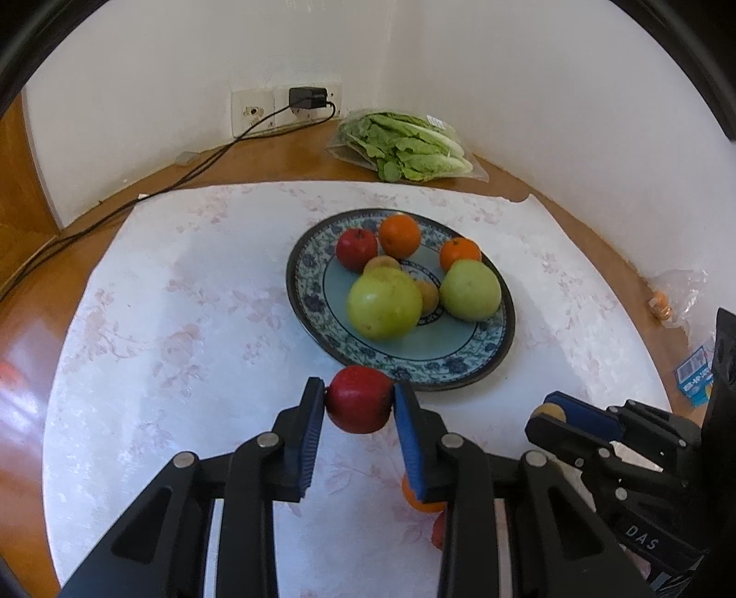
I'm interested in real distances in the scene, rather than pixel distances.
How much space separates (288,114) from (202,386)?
52.2 cm

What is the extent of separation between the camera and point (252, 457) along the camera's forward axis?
2.71 inches

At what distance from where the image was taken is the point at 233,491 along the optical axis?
2.18 inches

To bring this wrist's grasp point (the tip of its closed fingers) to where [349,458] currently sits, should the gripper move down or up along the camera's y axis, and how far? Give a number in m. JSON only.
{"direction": "down", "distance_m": 0.042}

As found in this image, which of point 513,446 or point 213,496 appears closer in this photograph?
point 213,496

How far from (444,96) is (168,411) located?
0.732 metres

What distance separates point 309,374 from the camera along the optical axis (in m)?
0.164

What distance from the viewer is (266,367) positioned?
0.533ft

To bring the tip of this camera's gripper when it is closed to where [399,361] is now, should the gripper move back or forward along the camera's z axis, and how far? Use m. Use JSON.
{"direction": "forward", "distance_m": 0.041}

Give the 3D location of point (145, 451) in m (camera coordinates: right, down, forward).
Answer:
(-0.122, 0.079, 0.114)

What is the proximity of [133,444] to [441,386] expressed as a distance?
0.612 feet

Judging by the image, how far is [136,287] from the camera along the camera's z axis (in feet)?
0.592

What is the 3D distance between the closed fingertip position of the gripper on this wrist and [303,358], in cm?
5.2

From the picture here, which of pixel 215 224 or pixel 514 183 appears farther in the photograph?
pixel 514 183

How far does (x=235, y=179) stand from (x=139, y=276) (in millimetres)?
187

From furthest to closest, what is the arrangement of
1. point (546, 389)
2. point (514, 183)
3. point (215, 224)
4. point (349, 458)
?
point (514, 183), point (215, 224), point (546, 389), point (349, 458)

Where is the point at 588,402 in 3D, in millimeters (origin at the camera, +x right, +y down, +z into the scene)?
(203, 77, 178)

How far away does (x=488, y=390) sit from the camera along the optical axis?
175mm

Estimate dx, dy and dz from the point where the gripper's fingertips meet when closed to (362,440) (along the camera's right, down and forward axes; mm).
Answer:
(3, 35, 15)

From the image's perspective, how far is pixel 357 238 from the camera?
0.199 m

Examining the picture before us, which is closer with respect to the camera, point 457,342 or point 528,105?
point 457,342

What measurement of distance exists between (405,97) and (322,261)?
61.5 cm

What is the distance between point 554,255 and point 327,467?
35.6cm

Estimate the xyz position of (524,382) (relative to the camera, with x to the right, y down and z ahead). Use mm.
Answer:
(125, 52, 182)

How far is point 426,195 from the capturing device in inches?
13.13

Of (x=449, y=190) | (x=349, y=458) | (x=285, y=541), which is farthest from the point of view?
(x=449, y=190)

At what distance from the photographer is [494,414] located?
0.164 metres
